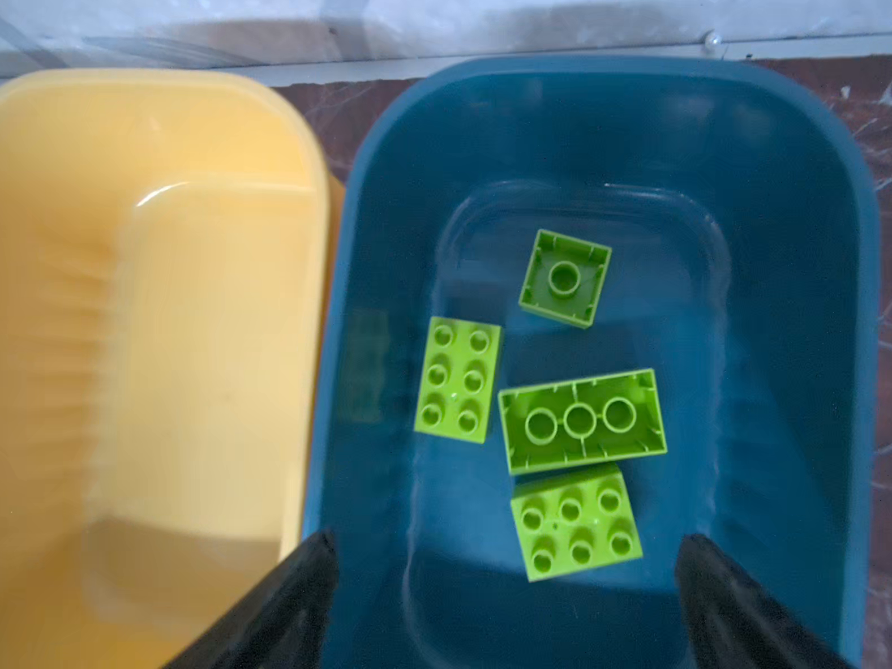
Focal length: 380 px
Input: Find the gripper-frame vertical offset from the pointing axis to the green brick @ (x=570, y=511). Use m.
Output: The TCP, moving up or down in the gripper's frame to center on the green brick @ (x=570, y=511), needs to go 0.044 meters down.
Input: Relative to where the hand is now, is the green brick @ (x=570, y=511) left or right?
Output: To reach the green brick @ (x=570, y=511), the hand has to go right.
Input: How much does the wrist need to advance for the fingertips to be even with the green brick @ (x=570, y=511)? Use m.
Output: The remaining forward travel before the fingers are even with the green brick @ (x=570, y=511) is 0.046 meters.
